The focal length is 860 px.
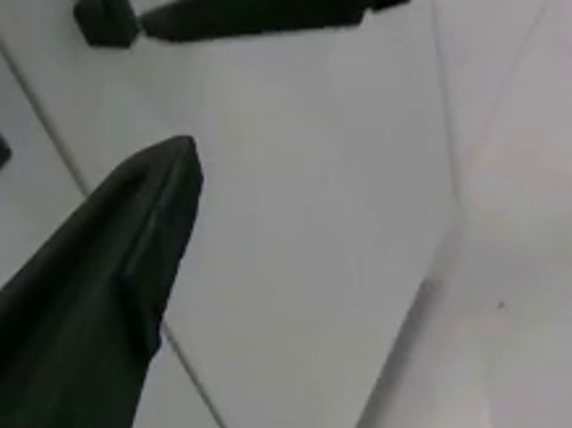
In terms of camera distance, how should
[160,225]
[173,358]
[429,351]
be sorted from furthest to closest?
[429,351], [173,358], [160,225]

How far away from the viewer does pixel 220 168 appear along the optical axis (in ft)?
1.729

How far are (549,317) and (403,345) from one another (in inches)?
6.50

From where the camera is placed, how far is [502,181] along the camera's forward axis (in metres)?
1.063

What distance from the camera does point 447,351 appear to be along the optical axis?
0.922 metres

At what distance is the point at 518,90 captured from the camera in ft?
3.852

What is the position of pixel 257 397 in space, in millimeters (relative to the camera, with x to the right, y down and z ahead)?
(-17, 127, 607)

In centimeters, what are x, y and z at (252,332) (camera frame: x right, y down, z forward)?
(-2.0, 7.9, 58.6)

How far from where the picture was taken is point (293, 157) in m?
0.597

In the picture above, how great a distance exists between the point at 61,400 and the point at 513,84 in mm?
1165

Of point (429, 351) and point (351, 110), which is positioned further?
point (429, 351)

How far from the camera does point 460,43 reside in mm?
1291

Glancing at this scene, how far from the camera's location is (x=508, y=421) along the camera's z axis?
0.847 metres

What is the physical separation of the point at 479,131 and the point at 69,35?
0.808m

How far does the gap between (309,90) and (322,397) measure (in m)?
0.256

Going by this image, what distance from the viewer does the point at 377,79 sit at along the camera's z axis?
68.9 centimetres

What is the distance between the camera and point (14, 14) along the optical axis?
0.383 metres

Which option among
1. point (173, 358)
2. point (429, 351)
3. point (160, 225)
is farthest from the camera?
point (429, 351)

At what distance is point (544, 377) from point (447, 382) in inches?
4.05

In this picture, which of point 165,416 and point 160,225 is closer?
point 160,225

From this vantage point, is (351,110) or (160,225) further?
(351,110)

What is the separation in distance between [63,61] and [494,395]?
0.611m

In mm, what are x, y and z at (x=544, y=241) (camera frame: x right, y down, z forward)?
(304, 33, 979)
